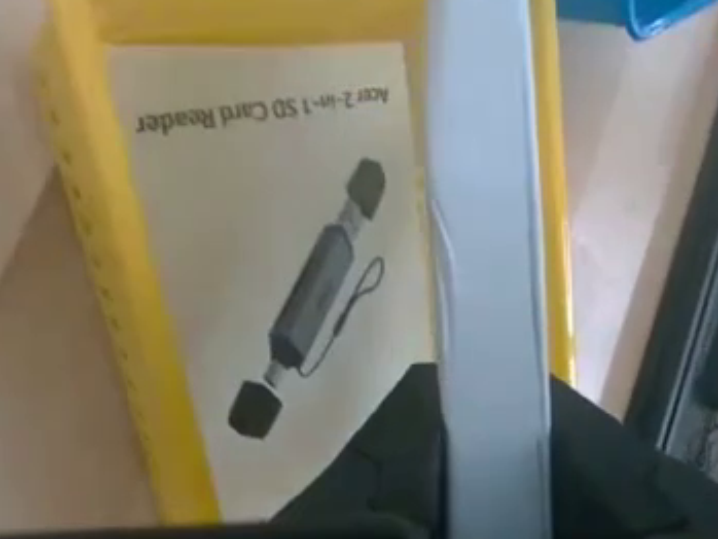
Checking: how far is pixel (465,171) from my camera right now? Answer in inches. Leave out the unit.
3.3
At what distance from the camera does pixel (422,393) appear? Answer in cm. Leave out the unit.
9.5
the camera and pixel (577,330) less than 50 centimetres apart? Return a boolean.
true
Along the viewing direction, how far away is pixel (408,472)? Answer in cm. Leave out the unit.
7.1
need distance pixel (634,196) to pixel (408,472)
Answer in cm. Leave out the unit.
28.5
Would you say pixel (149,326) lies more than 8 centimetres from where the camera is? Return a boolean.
true
